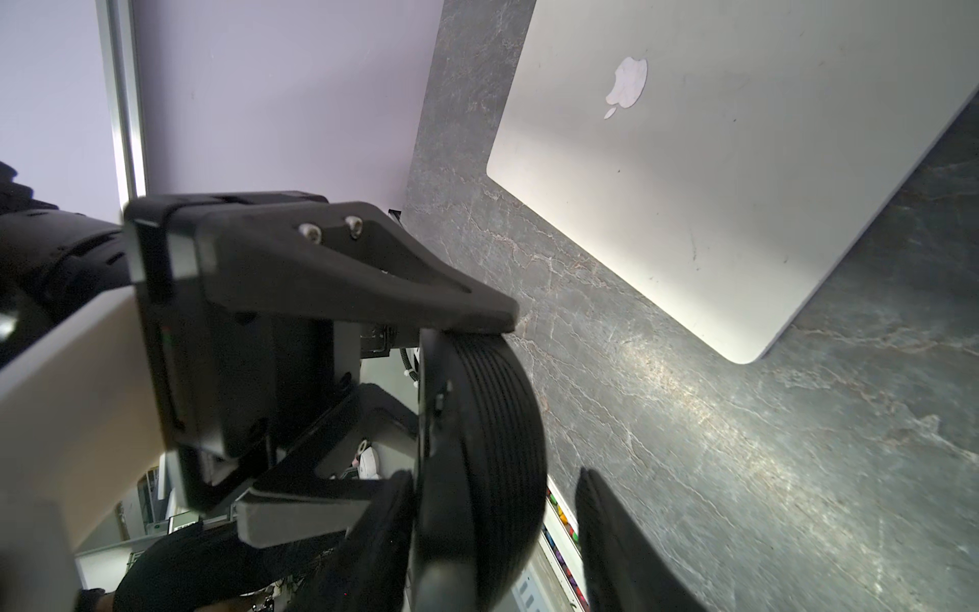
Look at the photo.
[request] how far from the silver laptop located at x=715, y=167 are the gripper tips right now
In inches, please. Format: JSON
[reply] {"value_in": 7.5}
